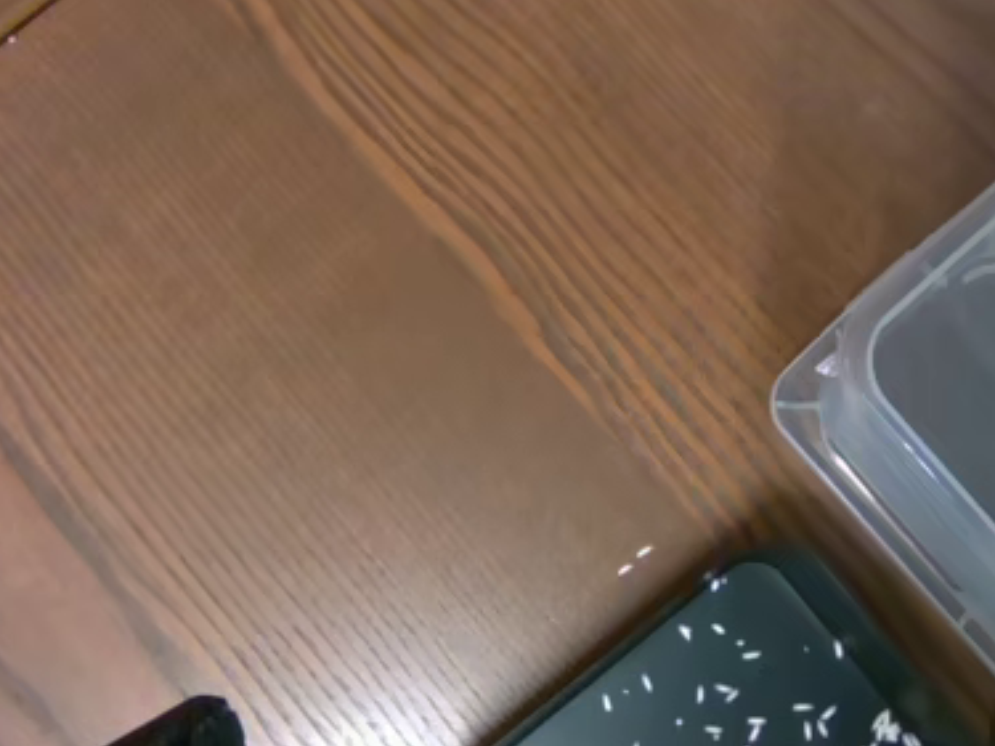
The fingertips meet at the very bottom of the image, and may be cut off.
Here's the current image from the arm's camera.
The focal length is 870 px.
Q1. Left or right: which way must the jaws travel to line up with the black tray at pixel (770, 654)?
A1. right

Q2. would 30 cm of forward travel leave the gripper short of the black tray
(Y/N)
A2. N

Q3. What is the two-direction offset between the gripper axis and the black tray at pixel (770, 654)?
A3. 6.2 cm right / 15.1 cm down

